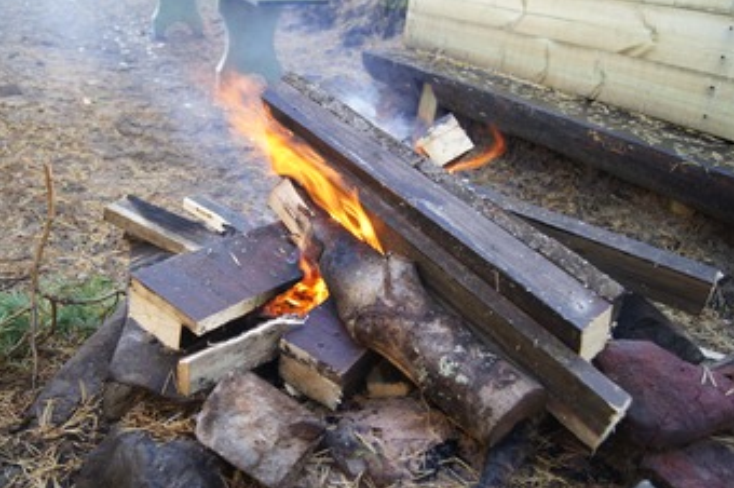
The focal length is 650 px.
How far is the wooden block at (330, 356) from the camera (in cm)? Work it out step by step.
Edge pixels: (292, 330), (349, 395)
Physical span ≈ 16.3 cm
Apparent span = √((349 − 292)² + (395 − 330)²) = 86 px
Distance from the camera = focal length × physical span / apparent span = 650 × 16.3 / 86 = 123.2 cm
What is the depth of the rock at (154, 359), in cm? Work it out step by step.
Edge pixels: (109, 372), (189, 399)
Physical span ≈ 15.4 cm
Apparent span = √((189 − 109)² + (399 − 372)²) = 84 px
Distance from the camera = focal length × physical span / apparent span = 650 × 15.4 / 84 = 119.2 cm
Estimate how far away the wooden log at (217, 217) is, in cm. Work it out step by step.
Edge pixels: (183, 198), (248, 230)
Physical span ≈ 18.2 cm
Apparent span = √((248 − 183)² + (230 − 198)²) = 72 px
Distance from the camera = focal length × physical span / apparent span = 650 × 18.2 / 72 = 164.3 cm
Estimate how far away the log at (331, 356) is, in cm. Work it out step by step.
Edge pixels: (292, 330), (348, 396)
Physical span ≈ 16.3 cm
Apparent span = √((348 − 292)² + (396 − 330)²) = 87 px
Distance from the camera = focal length × physical span / apparent span = 650 × 16.3 / 87 = 121.8 cm
